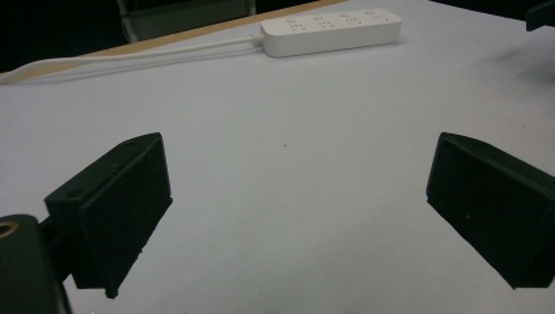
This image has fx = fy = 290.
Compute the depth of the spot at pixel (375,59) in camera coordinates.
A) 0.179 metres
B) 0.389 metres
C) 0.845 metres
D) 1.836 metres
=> B)
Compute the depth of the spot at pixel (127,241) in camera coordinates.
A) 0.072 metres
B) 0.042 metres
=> A)
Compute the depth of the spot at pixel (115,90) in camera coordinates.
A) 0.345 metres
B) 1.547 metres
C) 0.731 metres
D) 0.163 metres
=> A)
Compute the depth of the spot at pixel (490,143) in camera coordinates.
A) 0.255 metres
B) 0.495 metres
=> A)
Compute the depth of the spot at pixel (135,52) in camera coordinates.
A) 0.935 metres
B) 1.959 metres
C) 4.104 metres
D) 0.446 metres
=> D)
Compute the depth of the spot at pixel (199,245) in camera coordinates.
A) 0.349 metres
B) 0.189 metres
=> B)
